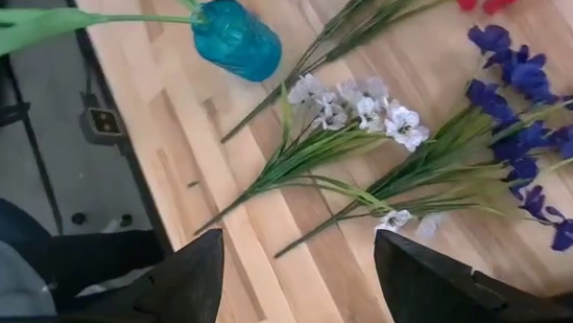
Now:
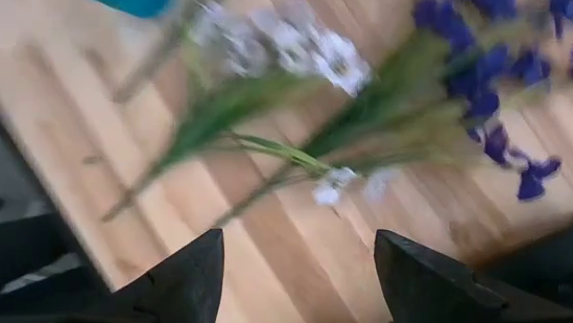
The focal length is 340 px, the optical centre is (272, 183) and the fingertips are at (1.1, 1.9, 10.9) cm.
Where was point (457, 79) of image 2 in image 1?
[502, 148]
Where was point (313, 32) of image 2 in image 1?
[385, 103]
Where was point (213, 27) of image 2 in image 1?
[307, 93]
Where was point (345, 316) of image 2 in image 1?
out of view
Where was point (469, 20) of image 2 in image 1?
[511, 102]
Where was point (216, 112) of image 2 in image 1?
[299, 156]
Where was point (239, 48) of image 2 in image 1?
[325, 110]
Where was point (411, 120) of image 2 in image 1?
[462, 176]
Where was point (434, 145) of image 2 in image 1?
[481, 198]
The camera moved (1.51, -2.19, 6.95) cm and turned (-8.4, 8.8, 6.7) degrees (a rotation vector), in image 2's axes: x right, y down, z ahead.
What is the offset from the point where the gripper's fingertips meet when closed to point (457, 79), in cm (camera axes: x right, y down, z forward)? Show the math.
Same point in image 1: (502, 148)
Lens distortion: small
With the camera's turn undone = (502, 148) rotated by (8.4, -8.8, -6.7) degrees = (430, 79)
Shift in x = 430 - 457 = -27 px
Pixels from centre = 430 - 272 = 158 px
Depth = (focal length * move right - pixels from centre * move ahead) / shift = (340 * 1.51 - 158 * 6.95) / (-27) = (513.4 - 1098.1) / (-27) = -584.7 / (-27) = 21.7 cm
Right of the camera: about 12.0 cm
Down from the camera: about -6.7 cm
Offset = (right, down, depth) - fingertips = (12.0, -6.7, 21.7) - (1.1, 1.9, 10.9) = (10.9, -8.6, 10.8) cm
Would the fingertips close on that exact spot? no
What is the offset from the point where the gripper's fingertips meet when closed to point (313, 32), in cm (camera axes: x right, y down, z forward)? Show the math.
Same point in image 1: (385, 103)
Lens distortion: small
With the camera's turn undone = (385, 103) rotated by (8.4, -8.8, -6.7) degrees = (320, 42)
Shift in y = 42 - 32 = 10 px
Pixels from centre = 42 - 183 = -141 px
Depth = (focal length * move down - pixels from centre * move ahead) / shift = (340 * (-2.19) - (-141) * 6.95) / 10 = (-744.6 - (-979.95)) / 10 = 235.35 / 10 = 23.5 cm
Right of the camera = (x - centre x) * depth / focal length = (313 - 272) * 23.5 / 340 = 2.8 cm
Down from the camera = (y - centre y) * depth / focal length = (32 - 183) * 23.5 / 340 = -10.4 cm
Offset = (right, down, depth) - fingertips = (2.8, -10.4, 23.5) - (1.1, 1.9, 10.9) = (1.7, -12.3, 12.6) cm
Would the fingertips close on that exact spot? no
